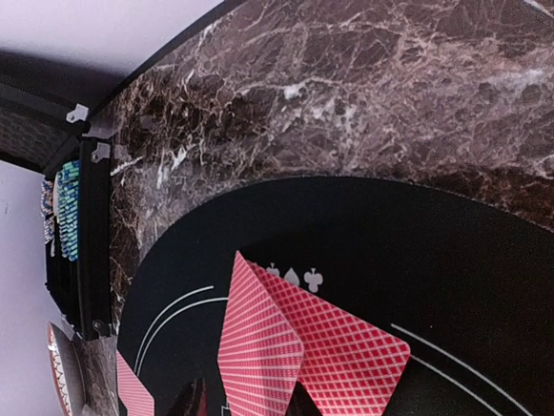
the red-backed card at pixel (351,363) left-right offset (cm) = right 3.6
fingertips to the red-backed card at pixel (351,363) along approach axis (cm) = 0.9
